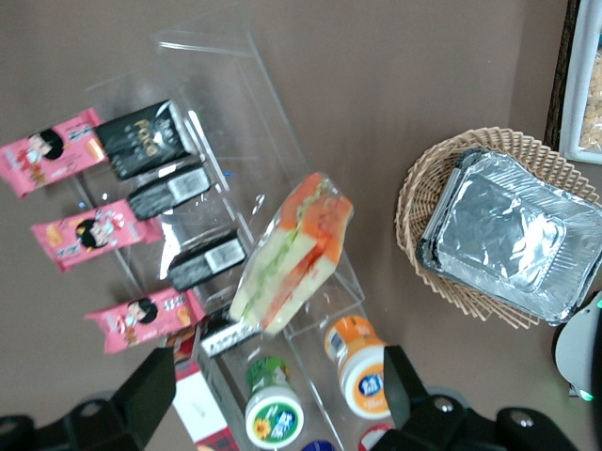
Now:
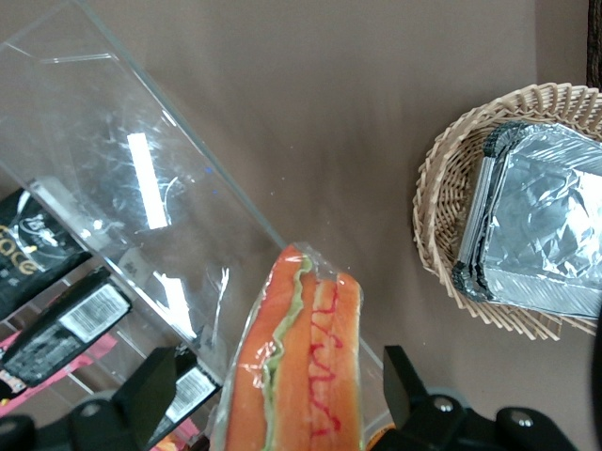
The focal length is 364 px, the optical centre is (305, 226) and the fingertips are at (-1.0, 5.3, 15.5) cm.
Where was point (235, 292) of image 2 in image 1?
[267, 205]
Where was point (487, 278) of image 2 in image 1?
[440, 254]
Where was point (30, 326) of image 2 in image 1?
[148, 182]
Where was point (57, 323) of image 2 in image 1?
[166, 183]
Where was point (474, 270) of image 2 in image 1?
[431, 244]
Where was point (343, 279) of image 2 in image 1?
[344, 199]
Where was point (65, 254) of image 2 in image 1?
[174, 149]
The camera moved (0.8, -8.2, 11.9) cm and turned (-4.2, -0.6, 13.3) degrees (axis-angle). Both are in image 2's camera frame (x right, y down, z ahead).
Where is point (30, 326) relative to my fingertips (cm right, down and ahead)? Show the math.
In image 1: (148, 182)
Lens distortion: small
With the camera's turn undone = (148, 182) rotated by (4.2, 0.6, -13.3) degrees = (142, 192)
Disparity in y = 192 - 326 = -134 px
Pixels from centre = 192 - 226 = -34 px
Depth = (focal length × move down - pixels from centre × move ahead) / disparity = (364 × (-8.2) - (-34) × 11.9) / (-134) = (-2984.8 - (-404.6)) / (-134) = -2580.2 / (-134) = 19.3 cm
Right of the camera ≈ -14.8 cm
Down from the camera ≈ 5.4 cm
From the fingertips = (right, down, depth) - fingertips = (-14.8, 5.4, 19.3) - (-1.0, 5.3, 15.5) = (-13.8, 0.1, 3.8) cm
Would the fingertips close on that exact spot? no
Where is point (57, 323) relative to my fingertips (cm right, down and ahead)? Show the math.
In image 1: (166, 183)
Lens distortion: small
With the camera's turn undone = (166, 183) rotated by (4.2, 0.6, -13.3) degrees = (160, 189)
Disparity in y = 189 - 323 = -134 px
Pixels from centre = 189 - 226 = -37 px
Depth = (focal length × move down - pixels from centre × move ahead) / disparity = (364 × (-8.2) - (-37) × 11.9) / (-134) = (-2984.8 - (-440.3)) / (-134) = -2544.5 / (-134) = 19.0 cm
Right of the camera ≈ -13.1 cm
Down from the camera ≈ 5.2 cm
From the fingertips = (right, down, depth) - fingertips = (-13.1, 5.2, 19.0) - (-1.0, 5.3, 15.5) = (-12.1, -0.1, 3.5) cm
Would the fingertips close on that exact spot? no
